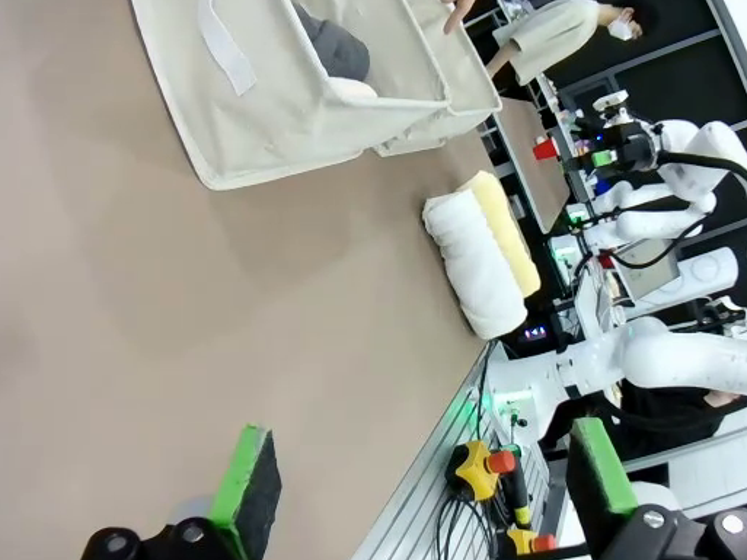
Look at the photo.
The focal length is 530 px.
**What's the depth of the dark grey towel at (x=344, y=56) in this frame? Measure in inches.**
Approximately 20.6in.

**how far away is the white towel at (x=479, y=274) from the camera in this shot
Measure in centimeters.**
Approximately 71.3cm.

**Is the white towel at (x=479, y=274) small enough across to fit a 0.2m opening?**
Yep.

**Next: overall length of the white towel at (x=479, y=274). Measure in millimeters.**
Approximately 207mm.

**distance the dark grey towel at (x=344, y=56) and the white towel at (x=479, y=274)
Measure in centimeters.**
Approximately 33.9cm.

